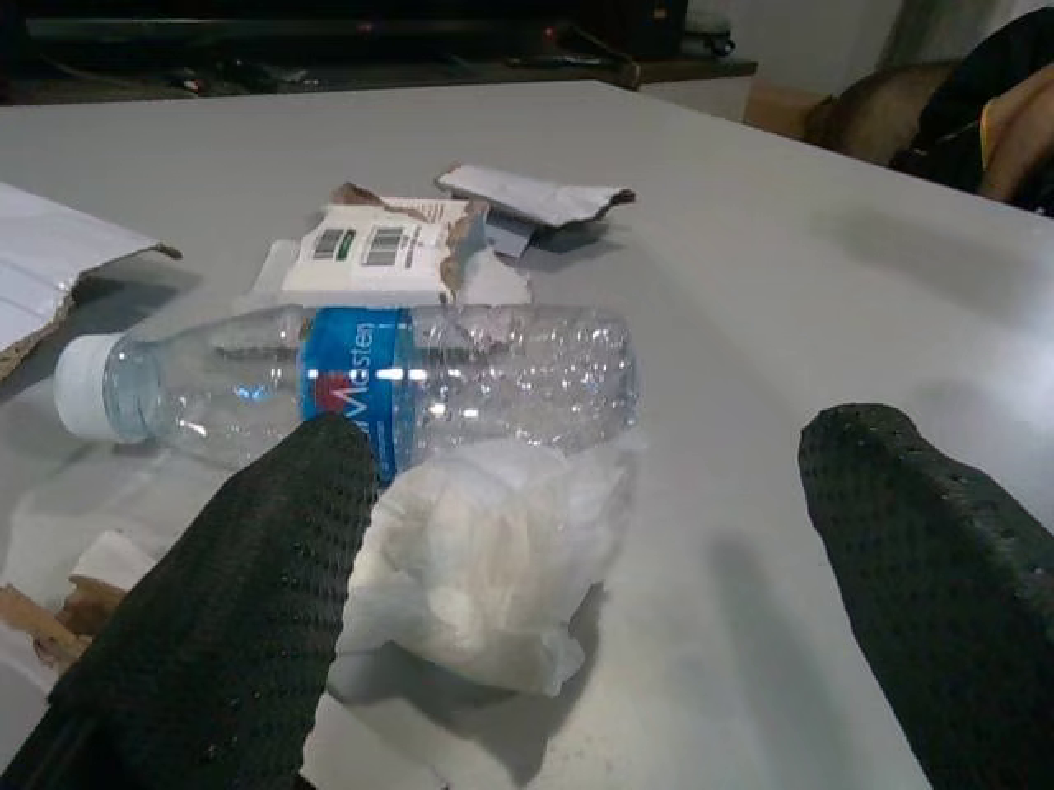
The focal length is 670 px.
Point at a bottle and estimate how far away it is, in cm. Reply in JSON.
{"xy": [430, 379], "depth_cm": 18.6}
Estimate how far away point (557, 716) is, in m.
0.144
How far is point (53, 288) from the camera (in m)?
0.229
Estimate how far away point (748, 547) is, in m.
0.190
